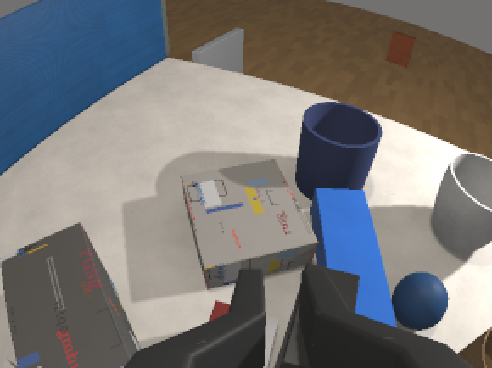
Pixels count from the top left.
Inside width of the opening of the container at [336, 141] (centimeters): 8.4 cm
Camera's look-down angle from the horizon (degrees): 44°
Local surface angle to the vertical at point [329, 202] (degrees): 90°
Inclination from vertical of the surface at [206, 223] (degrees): 90°
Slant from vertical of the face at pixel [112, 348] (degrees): 89°
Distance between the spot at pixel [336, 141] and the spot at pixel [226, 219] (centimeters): 19.8 cm
